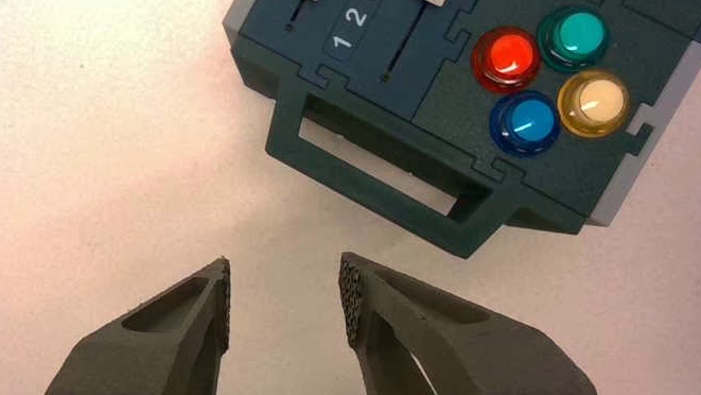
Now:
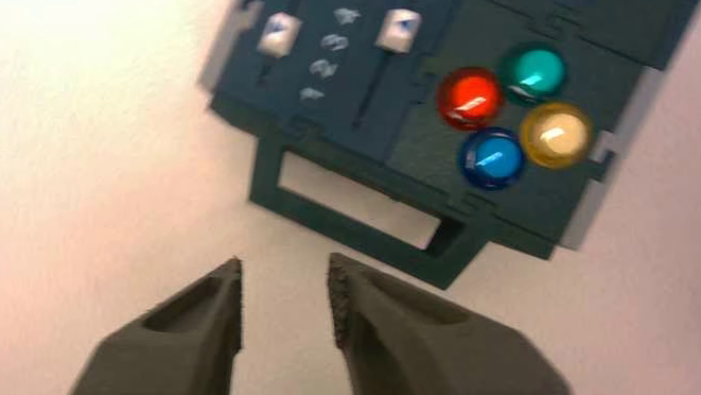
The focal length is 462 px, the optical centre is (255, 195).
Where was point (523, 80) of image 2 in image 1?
[564, 43]
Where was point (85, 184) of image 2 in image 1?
[87, 137]
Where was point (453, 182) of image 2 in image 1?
[482, 145]
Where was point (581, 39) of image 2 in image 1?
[625, 7]
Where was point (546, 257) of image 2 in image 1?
[573, 230]
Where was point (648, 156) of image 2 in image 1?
[672, 151]
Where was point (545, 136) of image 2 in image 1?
[582, 103]
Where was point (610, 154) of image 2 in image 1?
[647, 128]
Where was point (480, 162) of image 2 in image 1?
[513, 126]
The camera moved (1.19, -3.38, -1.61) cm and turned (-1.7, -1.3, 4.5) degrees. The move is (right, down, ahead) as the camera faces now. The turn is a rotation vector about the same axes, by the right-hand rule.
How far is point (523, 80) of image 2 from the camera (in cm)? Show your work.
Same point in image 1: (564, 43)
Lens distortion: small
Corrected for the turn = (564, 43) rotated by (1.7, 1.3, -4.5) degrees = (569, 0)
Parallax in y = 0 - 80 = -80 px
Pixels from centre = 0 - 195 = -195 px
Depth = (focal length * move down - pixels from centre * move ahead) / parallax = (462 * (-3.38) - (-195) * (-1.61)) / (-80) = (-1561.56 - 313.95) / (-80) = -1875.51 / (-80) = 23.4 cm
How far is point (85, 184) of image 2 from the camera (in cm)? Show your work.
Same point in image 1: (87, 137)
Lens distortion: small
Corrected for the turn = (87, 137) rotated by (1.7, 1.3, -4.5) degrees = (94, 136)
Parallax in y = 136 - 184 = -48 px
Pixels from centre = 136 - 195 = -59 px
Depth = (focal length * move down - pixels from centre * move ahead) / parallax = (462 * (-3.38) - (-59) * (-1.61)) / (-48) = (-1561.56 - 94.99) / (-48) = -1656.55 / (-48) = 34.5 cm
